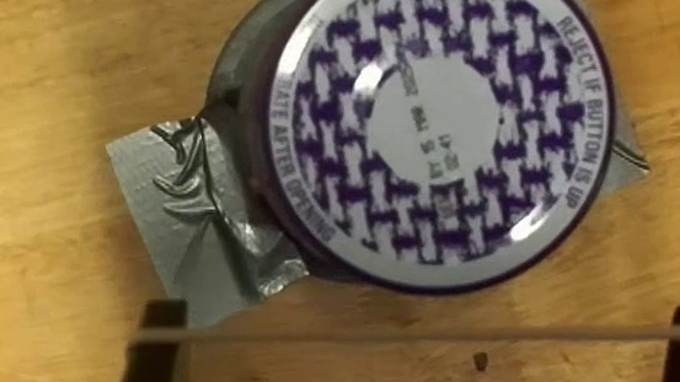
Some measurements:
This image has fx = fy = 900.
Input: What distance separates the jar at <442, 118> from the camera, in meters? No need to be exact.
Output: ~0.17 m
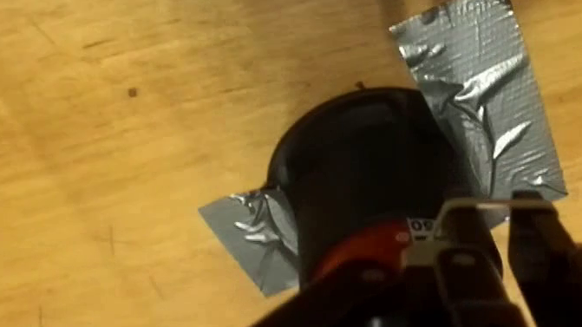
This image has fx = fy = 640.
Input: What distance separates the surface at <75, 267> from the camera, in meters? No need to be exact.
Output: ~0.33 m
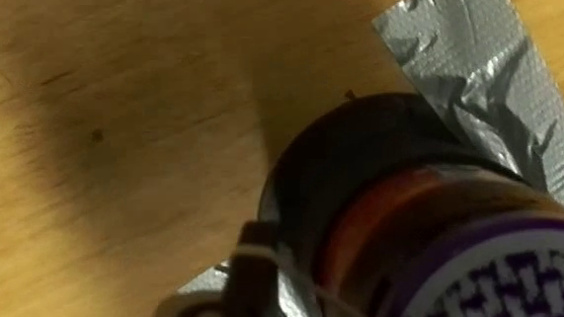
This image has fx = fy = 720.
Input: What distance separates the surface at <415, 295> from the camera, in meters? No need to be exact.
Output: ~0.16 m
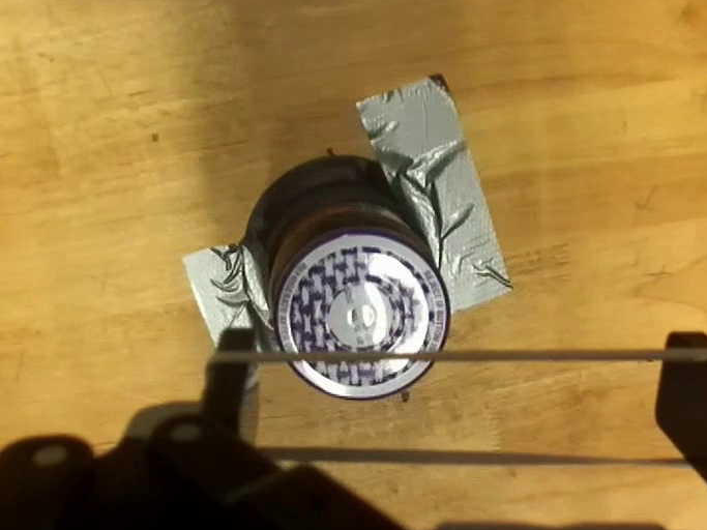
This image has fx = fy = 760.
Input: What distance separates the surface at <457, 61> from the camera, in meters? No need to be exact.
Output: ~0.40 m
